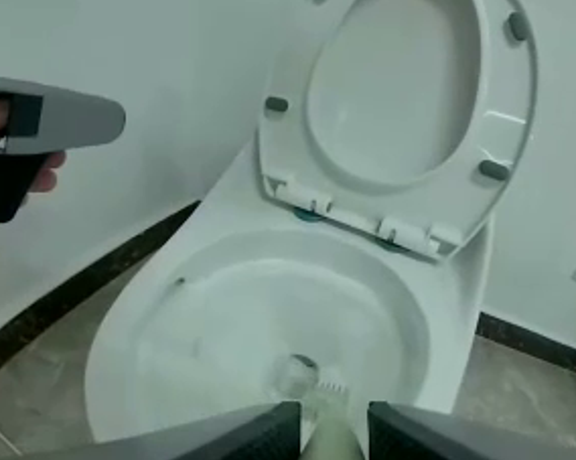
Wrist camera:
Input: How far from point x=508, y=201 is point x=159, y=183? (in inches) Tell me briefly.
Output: I get 39 inches.
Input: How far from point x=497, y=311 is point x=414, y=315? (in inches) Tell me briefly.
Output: I get 24 inches.
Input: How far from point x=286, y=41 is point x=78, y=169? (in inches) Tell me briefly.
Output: I get 24 inches.
